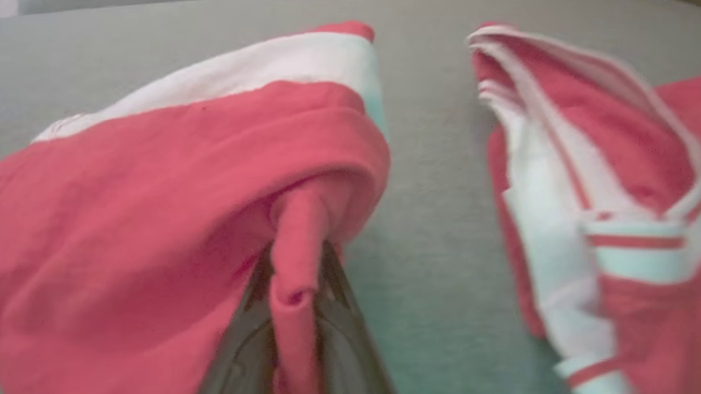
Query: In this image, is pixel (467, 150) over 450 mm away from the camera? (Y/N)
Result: N.
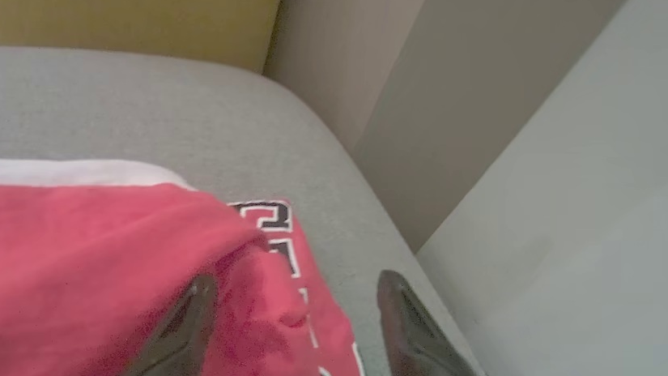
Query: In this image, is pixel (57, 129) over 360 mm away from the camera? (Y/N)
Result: N.
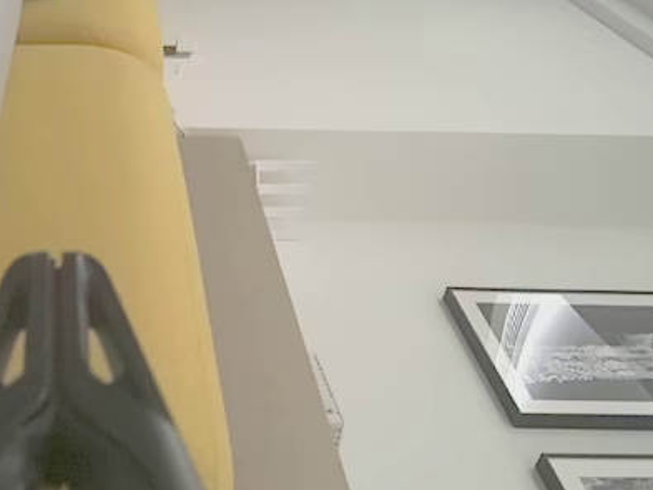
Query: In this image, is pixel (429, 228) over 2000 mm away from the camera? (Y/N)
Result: Y.
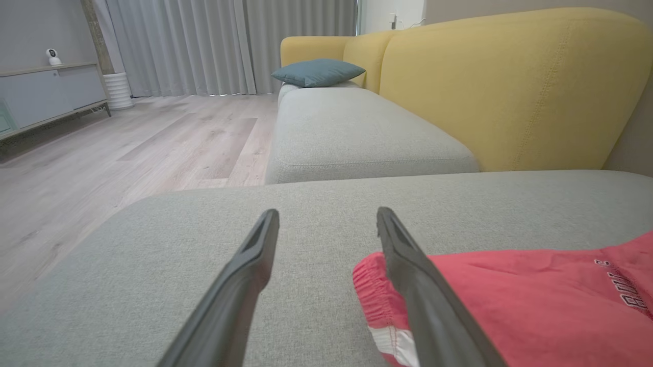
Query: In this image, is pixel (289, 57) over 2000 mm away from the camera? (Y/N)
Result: Y.
